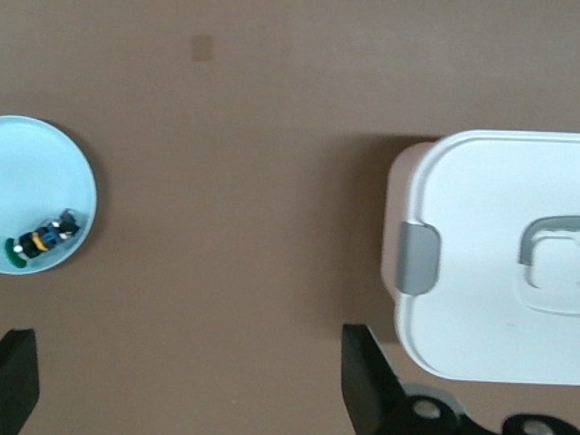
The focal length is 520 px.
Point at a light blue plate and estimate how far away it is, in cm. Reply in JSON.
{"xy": [10, 172], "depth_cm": 60.2}
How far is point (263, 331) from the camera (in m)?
0.630
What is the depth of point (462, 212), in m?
0.465
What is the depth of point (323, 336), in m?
0.633
